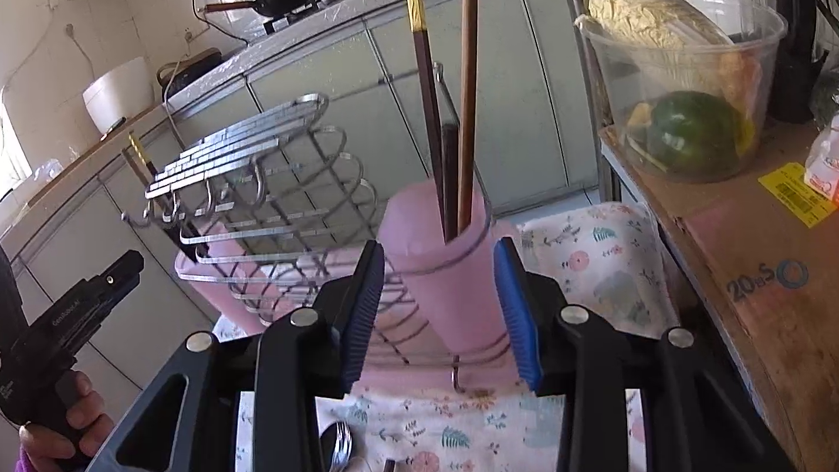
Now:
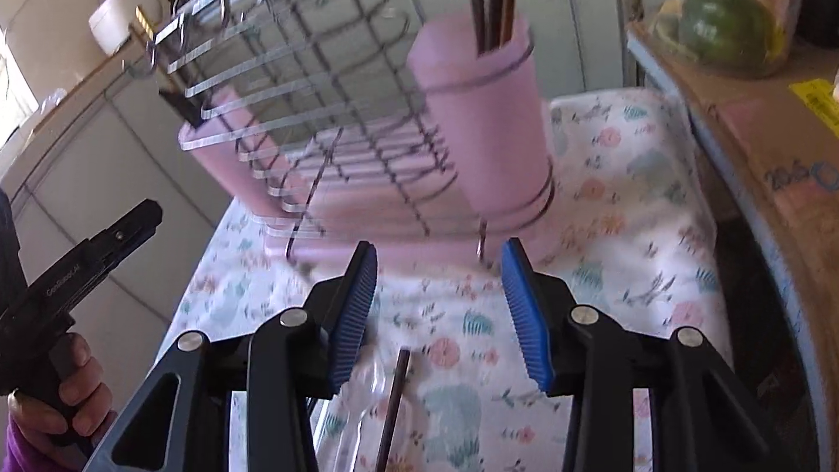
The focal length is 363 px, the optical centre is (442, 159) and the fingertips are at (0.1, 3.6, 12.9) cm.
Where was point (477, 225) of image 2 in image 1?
[450, 358]
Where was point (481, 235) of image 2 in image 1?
[454, 367]
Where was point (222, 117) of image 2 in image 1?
[216, 265]
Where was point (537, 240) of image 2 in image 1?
[505, 368]
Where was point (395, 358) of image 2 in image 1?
[382, 466]
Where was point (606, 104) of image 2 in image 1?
[576, 225]
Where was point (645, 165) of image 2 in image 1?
[611, 287]
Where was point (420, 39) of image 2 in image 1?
[391, 211]
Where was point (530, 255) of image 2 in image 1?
[499, 382]
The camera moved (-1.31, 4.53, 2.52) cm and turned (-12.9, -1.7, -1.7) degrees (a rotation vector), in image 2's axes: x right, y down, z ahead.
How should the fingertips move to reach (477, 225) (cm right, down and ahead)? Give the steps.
Same point in image 1: (450, 358)
Lens distortion: too large to triangulate
Estimated depth ~ 24.5 cm
Right of the camera = (x - centre x) * depth / focal length = (477 - 442) * 24.5 / 363 = 2.4 cm
Down from the camera = (y - centre y) * depth / focal length = (225 - 159) * 24.5 / 363 = 4.5 cm
From the fingertips = (right, down, depth) - fingertips = (2.4, 4.5, 24.5) - (0.1, 3.6, 12.9) = (2.3, 0.9, 11.6) cm
Would closing now pinch that exact spot? no
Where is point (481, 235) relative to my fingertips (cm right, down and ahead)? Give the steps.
Same point in image 1: (454, 367)
Lens distortion: too large to triangulate
Estimated depth ~ 23.7 cm
Right of the camera = (x - centre x) * depth / focal length = (481 - 442) * 23.7 / 363 = 2.5 cm
Down from the camera = (y - centre y) * depth / focal length = (235 - 159) * 23.7 / 363 = 5.0 cm
From the fingertips = (right, down, depth) - fingertips = (2.5, 5.0, 23.7) - (0.1, 3.6, 12.9) = (2.4, 1.4, 10.8) cm
Would closing now pinch that exact spot? no
